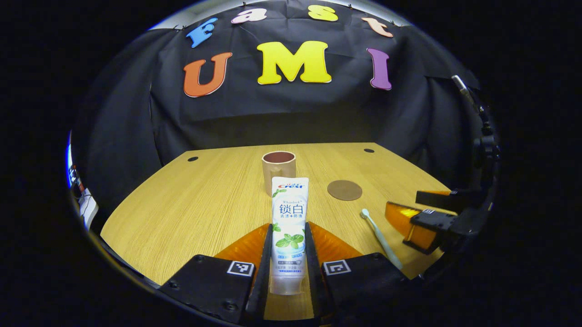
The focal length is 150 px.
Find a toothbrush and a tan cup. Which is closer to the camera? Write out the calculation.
Toothbrush: pixel (381, 237), depth ~ 18.0 cm
Tan cup: pixel (278, 169), depth ~ 28.6 cm
Compare the depths: 18.0 < 28.6
Closer to the camera: toothbrush
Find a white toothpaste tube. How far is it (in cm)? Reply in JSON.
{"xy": [289, 227], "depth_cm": 12.2}
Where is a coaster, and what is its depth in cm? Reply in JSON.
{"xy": [344, 190], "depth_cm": 32.6}
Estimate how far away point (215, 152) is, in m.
0.595
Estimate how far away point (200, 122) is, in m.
0.597
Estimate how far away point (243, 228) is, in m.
0.228
